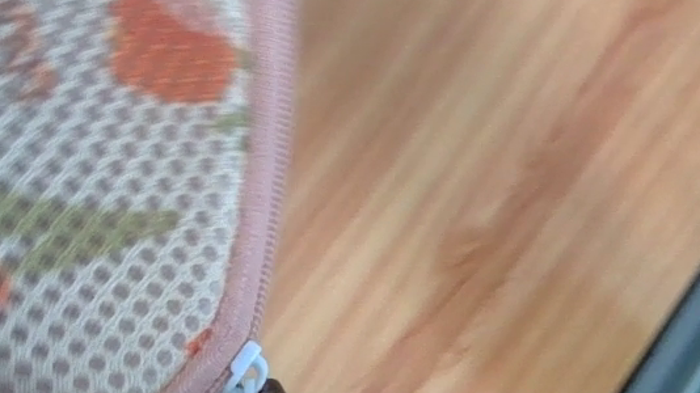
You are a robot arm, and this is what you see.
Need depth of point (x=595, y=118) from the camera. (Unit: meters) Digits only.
0.254
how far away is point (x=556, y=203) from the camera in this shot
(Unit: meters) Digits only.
0.247
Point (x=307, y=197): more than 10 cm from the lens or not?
yes
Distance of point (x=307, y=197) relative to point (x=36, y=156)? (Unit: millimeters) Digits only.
76
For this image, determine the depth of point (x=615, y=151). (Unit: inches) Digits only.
10.2
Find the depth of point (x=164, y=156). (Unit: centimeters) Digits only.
15.2
